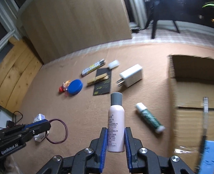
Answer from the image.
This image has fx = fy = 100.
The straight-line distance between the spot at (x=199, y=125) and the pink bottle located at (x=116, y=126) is 166 millimeters.
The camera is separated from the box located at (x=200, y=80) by 175 millimeters.
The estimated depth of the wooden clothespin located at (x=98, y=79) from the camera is 282 millimeters.
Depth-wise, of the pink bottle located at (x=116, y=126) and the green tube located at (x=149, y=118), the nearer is the pink bottle.
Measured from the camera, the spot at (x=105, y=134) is 99 millimeters away.
